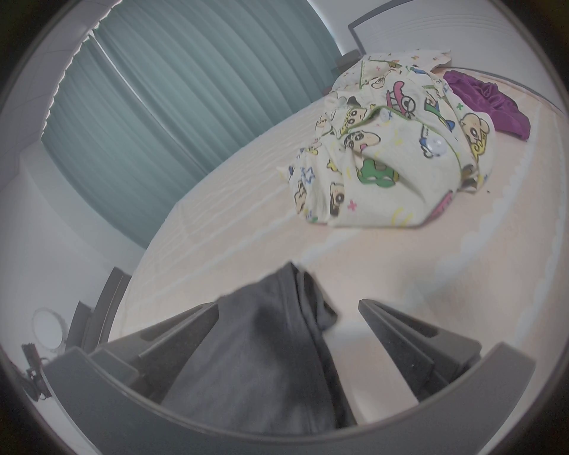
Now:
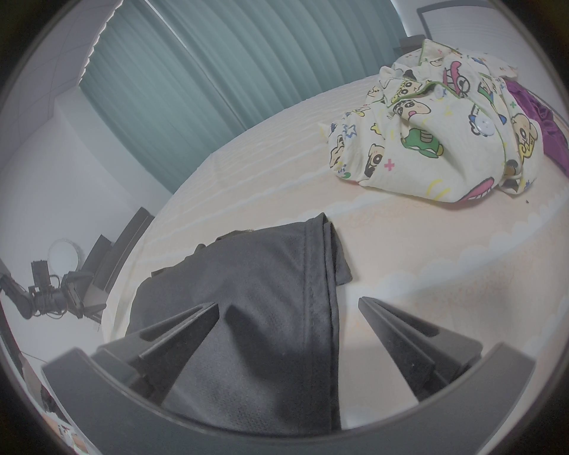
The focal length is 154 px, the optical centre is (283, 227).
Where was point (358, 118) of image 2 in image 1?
[313, 157]
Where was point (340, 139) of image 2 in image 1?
[301, 185]
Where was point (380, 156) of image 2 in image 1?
[341, 195]
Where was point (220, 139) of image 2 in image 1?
[184, 186]
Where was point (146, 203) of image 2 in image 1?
[119, 262]
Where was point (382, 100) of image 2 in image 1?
[331, 132]
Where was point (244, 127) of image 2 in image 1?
[205, 172]
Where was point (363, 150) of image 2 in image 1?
[324, 190]
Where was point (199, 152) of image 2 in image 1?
[164, 203]
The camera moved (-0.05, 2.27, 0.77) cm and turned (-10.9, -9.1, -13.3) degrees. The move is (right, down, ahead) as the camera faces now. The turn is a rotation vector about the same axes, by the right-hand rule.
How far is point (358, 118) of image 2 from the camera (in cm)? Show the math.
In image 1: (313, 157)
Lens distortion: too large to triangulate
Depth by eye ≈ 14.8 cm
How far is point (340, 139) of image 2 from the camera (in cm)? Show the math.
In image 1: (301, 185)
Lens distortion: too large to triangulate
Depth by eye ≈ 14.4 cm
